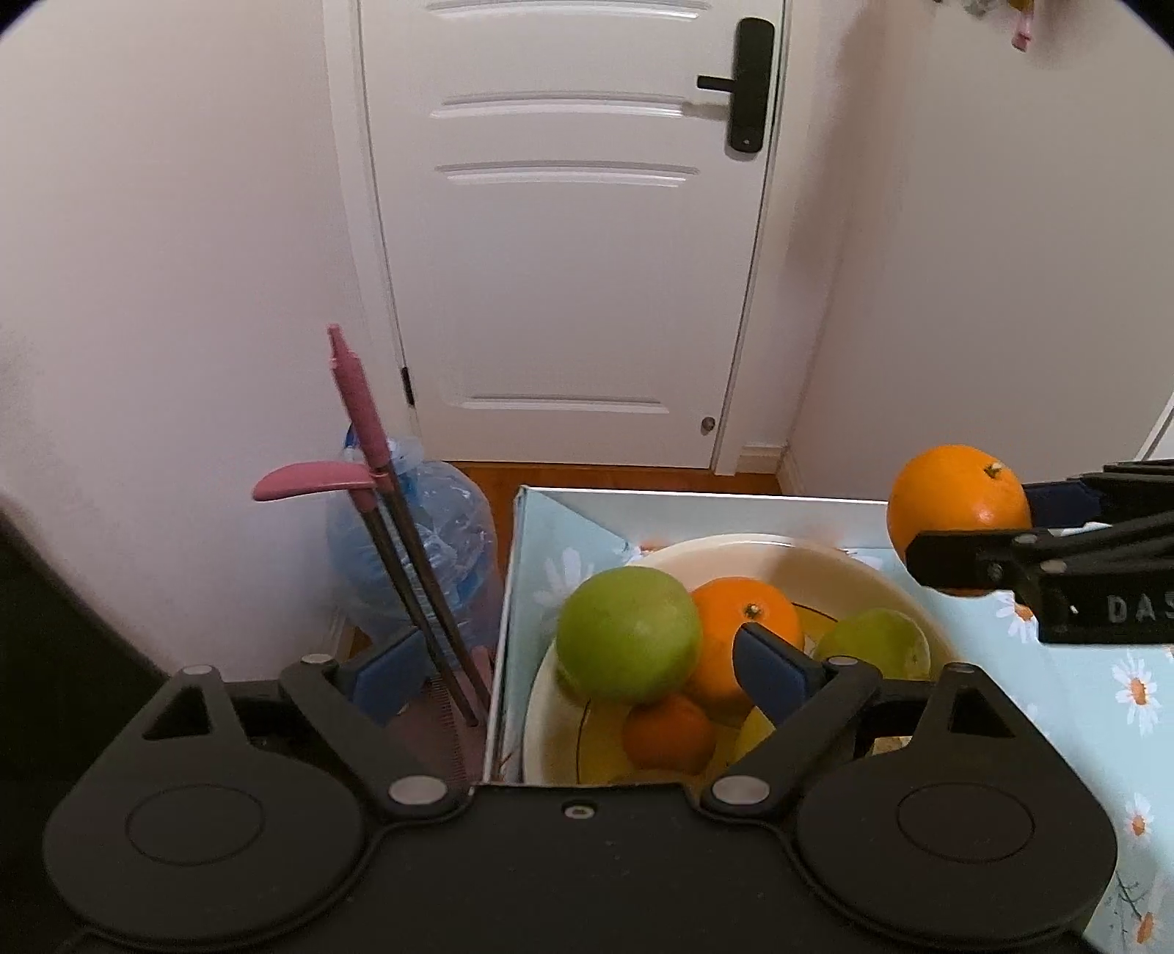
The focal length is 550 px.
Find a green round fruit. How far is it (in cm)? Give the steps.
Location: (629, 627)
Edge pixels: (558, 622), (700, 645)
Size in the image = √((700 - 558)² + (645 - 622)²) = 144 px
Real size ≈ 5.0 cm
Distance = focal length · real size / size in the image = 550 · 5.0 / 144 = 19.1 cm
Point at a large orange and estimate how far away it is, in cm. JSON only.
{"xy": [952, 488], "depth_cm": 15.0}
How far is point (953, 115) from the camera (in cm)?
49.0
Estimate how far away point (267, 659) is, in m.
0.752
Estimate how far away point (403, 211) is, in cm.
92.6
